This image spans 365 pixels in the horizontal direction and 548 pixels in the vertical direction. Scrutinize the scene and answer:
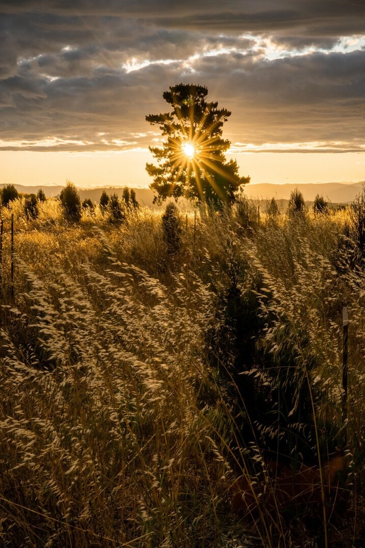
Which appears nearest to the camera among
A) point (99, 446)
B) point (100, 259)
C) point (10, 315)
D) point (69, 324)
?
point (99, 446)

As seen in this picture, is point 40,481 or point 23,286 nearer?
point 40,481

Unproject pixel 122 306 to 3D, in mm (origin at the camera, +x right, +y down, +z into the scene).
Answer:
(-390, 211, 3051)

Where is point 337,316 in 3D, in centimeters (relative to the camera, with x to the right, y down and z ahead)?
(203, 55, 616)

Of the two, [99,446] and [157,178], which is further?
[157,178]

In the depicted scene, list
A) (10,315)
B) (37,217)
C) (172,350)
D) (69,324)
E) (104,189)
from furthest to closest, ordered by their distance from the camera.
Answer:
(104,189) > (37,217) > (10,315) > (69,324) > (172,350)

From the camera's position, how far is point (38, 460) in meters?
2.41

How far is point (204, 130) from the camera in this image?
994 inches

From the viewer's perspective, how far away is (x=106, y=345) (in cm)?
397

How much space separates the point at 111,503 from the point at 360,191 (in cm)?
774

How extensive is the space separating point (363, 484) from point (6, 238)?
11751 millimetres

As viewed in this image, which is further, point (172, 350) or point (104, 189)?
point (104, 189)

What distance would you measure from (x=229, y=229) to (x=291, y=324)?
793cm

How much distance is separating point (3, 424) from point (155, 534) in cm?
80

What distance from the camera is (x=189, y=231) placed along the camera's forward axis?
39.5ft

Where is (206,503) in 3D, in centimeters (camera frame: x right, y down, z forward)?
(12, 112, 232)

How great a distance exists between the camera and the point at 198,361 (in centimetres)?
273

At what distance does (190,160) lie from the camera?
2604 centimetres

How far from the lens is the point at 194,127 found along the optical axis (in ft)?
82.9

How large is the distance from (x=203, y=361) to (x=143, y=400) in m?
0.86

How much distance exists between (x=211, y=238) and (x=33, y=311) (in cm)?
539

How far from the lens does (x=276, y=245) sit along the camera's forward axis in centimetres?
896

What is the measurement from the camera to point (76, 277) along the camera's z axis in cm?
745
